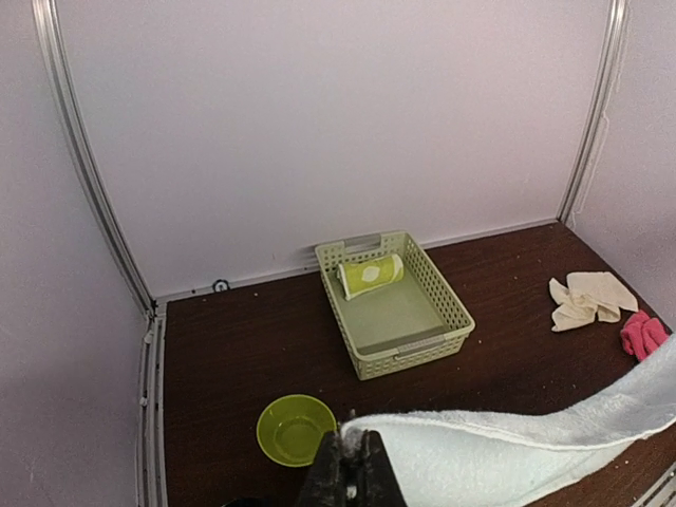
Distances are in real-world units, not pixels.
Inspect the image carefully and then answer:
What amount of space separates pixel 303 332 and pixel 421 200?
0.399 meters

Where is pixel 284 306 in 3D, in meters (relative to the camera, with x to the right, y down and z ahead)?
(-0.126, 0.085, 0.706)

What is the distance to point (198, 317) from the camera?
68.2 cm

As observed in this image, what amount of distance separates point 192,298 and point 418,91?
2.079 ft

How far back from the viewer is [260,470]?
452 millimetres

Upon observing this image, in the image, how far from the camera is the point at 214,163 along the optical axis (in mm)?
598

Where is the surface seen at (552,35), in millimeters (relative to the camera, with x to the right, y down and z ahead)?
(471, -525, 603)

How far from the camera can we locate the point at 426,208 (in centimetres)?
81.5

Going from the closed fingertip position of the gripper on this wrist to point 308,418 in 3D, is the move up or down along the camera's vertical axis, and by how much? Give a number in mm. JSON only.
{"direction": "down", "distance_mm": 183}

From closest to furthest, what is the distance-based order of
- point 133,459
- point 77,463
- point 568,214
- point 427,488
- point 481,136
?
point 427,488
point 77,463
point 133,459
point 481,136
point 568,214

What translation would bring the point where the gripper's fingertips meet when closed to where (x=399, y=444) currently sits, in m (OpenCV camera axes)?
(0.015, 0.003, 0.007)

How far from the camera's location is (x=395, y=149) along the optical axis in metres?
0.694

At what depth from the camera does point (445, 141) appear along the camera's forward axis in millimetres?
714

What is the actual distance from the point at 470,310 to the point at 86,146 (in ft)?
2.601

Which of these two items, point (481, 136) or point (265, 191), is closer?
point (265, 191)

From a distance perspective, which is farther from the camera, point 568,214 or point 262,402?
point 568,214

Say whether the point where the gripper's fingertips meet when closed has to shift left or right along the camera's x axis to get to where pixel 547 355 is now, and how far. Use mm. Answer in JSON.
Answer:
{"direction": "right", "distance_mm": 383}

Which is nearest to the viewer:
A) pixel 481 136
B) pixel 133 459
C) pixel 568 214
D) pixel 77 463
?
pixel 77 463

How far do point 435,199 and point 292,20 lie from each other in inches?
19.79

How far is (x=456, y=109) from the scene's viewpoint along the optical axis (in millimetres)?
673

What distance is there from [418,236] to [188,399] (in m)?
0.629

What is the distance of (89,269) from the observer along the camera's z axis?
0.488m

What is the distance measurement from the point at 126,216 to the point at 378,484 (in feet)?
2.298

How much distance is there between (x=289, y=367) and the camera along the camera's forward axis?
596mm

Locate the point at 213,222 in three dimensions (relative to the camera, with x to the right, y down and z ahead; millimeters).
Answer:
(-266, -84, 671)

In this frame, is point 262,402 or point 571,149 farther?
point 571,149

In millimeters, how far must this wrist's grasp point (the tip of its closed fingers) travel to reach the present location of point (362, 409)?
476
